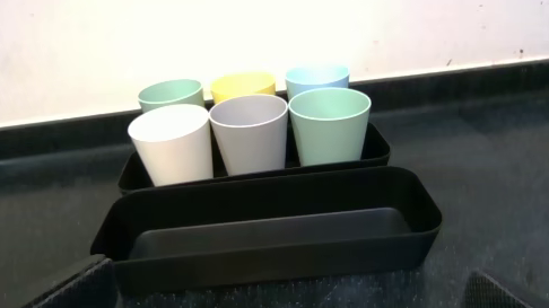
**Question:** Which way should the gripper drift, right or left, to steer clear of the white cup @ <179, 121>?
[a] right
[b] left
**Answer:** a

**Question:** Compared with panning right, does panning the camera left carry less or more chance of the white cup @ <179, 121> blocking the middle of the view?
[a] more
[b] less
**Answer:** a

